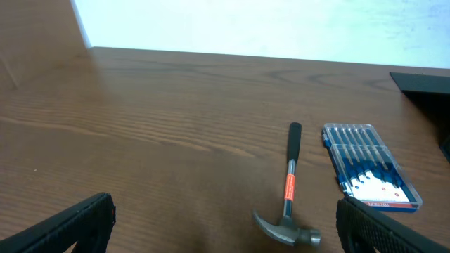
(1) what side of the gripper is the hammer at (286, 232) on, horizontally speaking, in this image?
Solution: right
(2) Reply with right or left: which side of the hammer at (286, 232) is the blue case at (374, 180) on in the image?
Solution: right
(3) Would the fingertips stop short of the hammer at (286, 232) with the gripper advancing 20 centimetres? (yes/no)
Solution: no
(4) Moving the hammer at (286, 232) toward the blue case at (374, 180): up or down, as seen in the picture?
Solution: up
